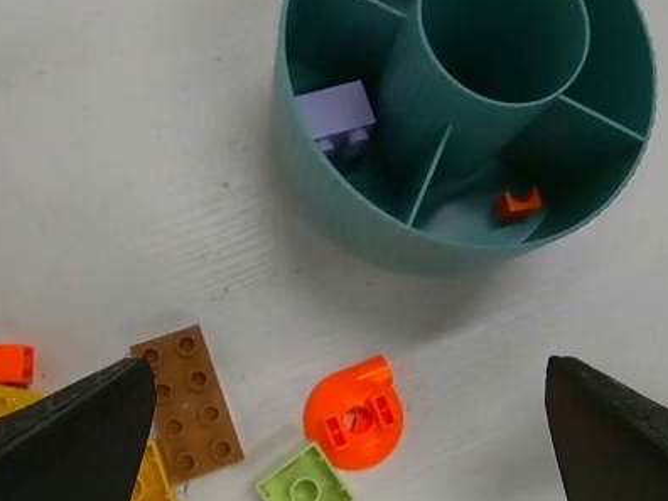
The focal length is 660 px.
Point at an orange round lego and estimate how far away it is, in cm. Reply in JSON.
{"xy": [356, 419], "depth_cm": 30.7}
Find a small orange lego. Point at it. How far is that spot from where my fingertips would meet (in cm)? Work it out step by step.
Where the fingertips would meet: pixel (344, 371), depth ~ 14.9 cm
Small orange lego: pixel (517, 203), depth ~ 29.7 cm
Ahead = object depth - fingertip depth = 29.7 - 14.9 = 14.8 cm
Right of the fingertips ~ 7.2 cm
Down from the fingertips ~ -6.0 cm
Total distance = sqrt(ahead**2 + right**2 + down**2) = sqrt(14.8**2 + 7.2**2 + (-6.0)**2) = 17.5 cm
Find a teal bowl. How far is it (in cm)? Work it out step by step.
Pixel: (333, 206)
Opposite edges: (274, 78), (655, 78)
Span in the image = 655 - 274 = 381 px
Real span ~ 15.1 cm
Distance from the camera = focal length * real span / span in the image = 660 * 15.1 / 381 = 26.2 cm
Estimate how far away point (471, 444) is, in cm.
32.2
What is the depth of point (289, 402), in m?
0.307
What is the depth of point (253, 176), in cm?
31.8
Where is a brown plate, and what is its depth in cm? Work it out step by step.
Pixel: (188, 398)
Opposite edges: (163, 336), (208, 472)
Span in the image = sqrt((208 - 163)**2 + (472 - 336)**2) = 143 px
Real span ~ 6.3 cm
Distance from the camera = focal length * real span / span in the image = 660 * 6.3 / 143 = 29.1 cm
